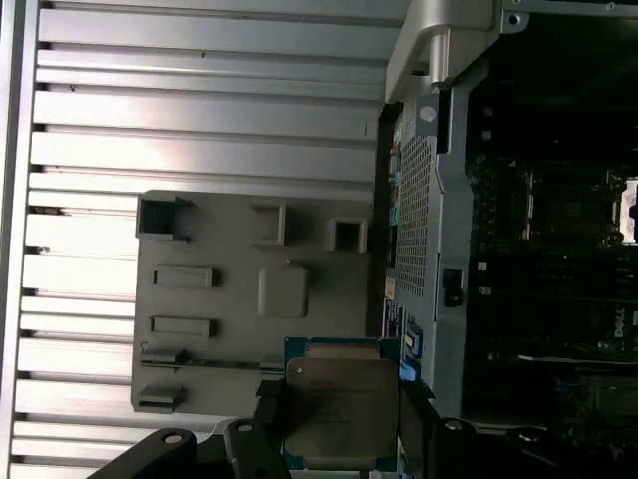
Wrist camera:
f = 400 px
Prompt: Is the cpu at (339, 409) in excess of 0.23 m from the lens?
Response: No.

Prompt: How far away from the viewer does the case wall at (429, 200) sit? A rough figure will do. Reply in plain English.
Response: About 0.23 m.

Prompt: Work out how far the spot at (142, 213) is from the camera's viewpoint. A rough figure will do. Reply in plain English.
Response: Looks like 0.33 m.

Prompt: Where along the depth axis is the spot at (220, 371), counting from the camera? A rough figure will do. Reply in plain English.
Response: I'd estimate 0.37 m.

